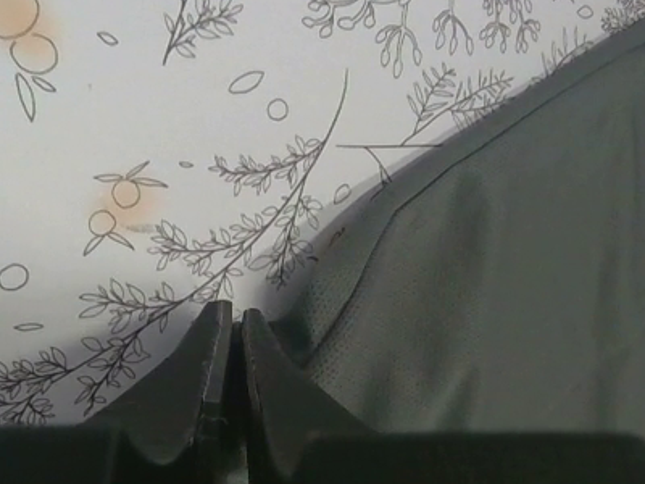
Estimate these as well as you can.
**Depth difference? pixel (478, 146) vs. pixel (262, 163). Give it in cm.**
Roughly 4.6 centimetres.

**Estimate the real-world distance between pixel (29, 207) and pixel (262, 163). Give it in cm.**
Roughly 6.0 centimetres.

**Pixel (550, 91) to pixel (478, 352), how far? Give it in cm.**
Roughly 9.6 centimetres.

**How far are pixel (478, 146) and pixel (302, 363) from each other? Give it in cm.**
Roughly 9.4 centimetres.

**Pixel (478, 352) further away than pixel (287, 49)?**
Yes.

